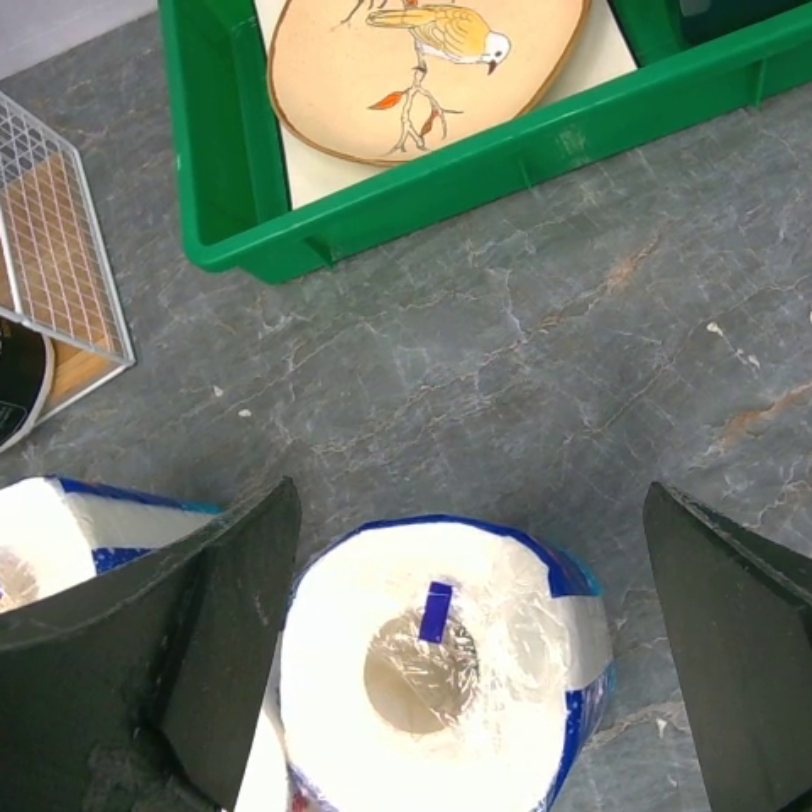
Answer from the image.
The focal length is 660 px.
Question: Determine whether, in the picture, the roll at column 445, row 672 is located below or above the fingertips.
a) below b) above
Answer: a)

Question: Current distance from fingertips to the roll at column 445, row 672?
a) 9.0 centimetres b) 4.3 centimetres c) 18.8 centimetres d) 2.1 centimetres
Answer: a)

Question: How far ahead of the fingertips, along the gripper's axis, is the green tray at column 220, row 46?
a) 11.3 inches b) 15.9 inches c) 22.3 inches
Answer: b)

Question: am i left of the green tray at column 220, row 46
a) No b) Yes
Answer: a)

